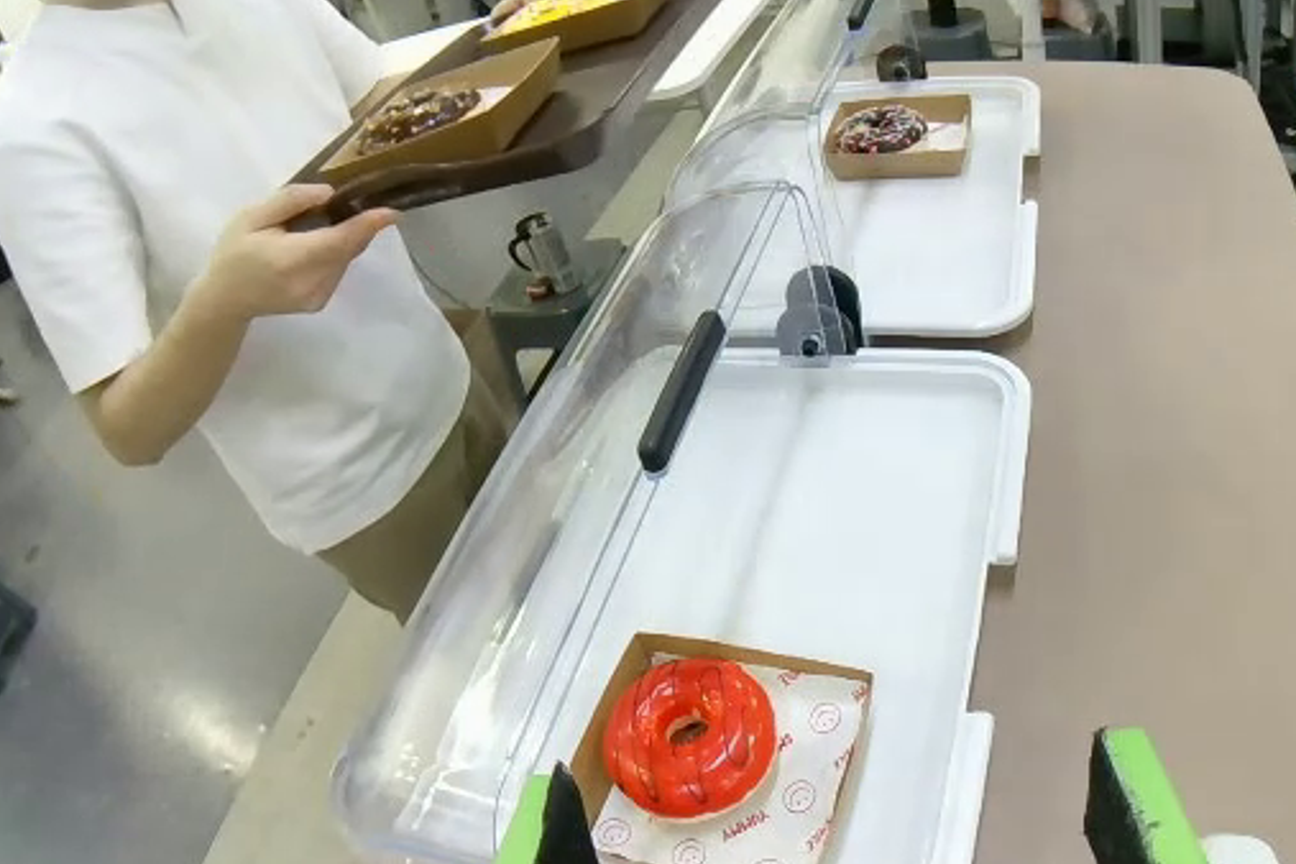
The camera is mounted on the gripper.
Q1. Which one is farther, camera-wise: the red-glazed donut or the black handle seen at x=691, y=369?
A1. The red-glazed donut

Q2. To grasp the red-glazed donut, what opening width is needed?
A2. Around 9.0 cm

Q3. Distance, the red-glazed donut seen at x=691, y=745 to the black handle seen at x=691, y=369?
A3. Around 19.4 cm

